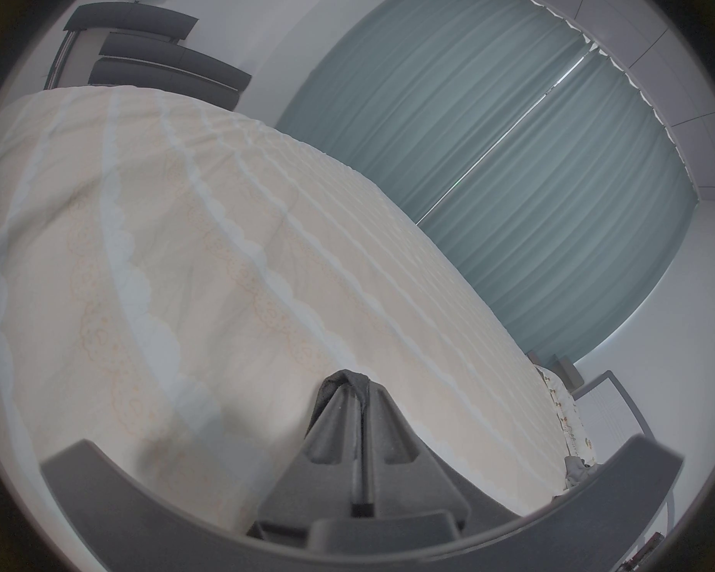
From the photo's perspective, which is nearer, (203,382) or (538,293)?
(203,382)

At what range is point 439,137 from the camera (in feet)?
3.52

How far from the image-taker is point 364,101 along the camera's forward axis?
46.46 inches

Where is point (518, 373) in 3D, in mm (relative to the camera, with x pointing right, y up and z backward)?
(469, -259, -454)

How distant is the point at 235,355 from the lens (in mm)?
80

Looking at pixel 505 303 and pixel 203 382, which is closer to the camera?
pixel 203 382

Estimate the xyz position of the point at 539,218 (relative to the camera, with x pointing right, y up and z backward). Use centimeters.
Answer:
(116.2, 43.2, -95.1)

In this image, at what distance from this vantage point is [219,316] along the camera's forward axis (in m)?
0.09

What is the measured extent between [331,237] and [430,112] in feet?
4.87

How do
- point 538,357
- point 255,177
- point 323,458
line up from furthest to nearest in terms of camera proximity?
point 538,357 > point 255,177 > point 323,458

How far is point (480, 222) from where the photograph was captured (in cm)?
112.5

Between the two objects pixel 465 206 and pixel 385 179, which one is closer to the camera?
pixel 465 206

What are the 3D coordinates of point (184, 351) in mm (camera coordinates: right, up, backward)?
(-71, -27, -64)

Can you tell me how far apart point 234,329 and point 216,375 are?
0.082 ft

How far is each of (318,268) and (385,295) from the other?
0.279 ft

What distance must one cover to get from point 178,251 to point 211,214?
4.9 centimetres

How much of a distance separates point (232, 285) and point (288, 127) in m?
2.12

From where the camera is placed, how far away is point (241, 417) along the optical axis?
65 millimetres

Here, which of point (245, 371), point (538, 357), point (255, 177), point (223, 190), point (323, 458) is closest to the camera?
point (323, 458)

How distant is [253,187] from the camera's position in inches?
7.36

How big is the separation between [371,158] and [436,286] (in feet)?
4.24

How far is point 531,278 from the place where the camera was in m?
1.07

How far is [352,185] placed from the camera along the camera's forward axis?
54.0 centimetres
